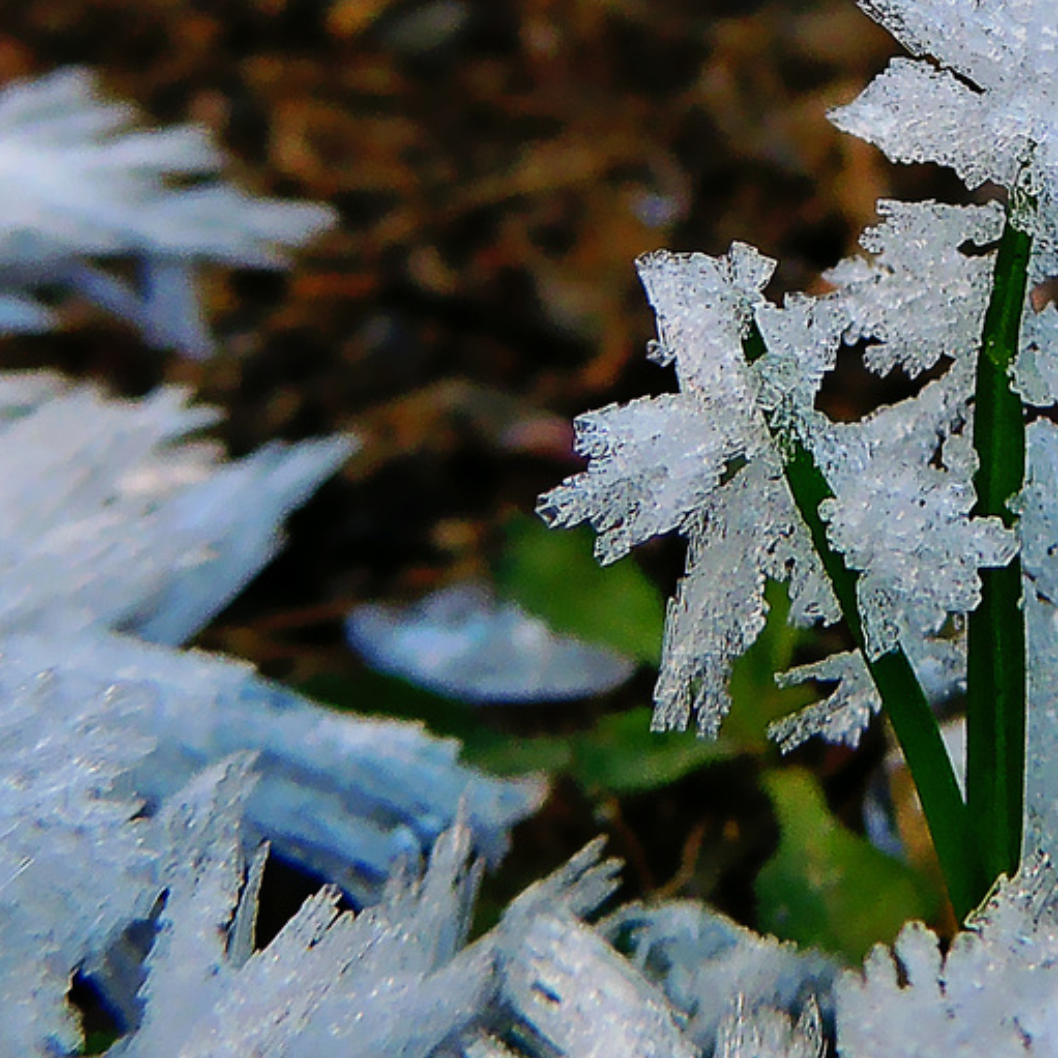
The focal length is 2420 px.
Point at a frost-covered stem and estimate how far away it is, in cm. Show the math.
Position in the image: (1005, 578)
Edges: (992, 880), (1011, 208)
Span in the image = √((1011 - 992)² + (880 - 208)²) = 672 px
Real span ≈ 2.6 cm
Distance = focal length · real span / span in the image = 2420 · 2.6 / 672 = 9.4 cm
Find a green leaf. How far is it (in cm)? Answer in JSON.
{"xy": [833, 876], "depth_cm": 10.8}
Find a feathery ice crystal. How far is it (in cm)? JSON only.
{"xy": [955, 446], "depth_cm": 9.5}
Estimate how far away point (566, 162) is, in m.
0.168
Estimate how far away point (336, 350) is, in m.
0.155
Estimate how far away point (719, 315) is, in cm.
9.2
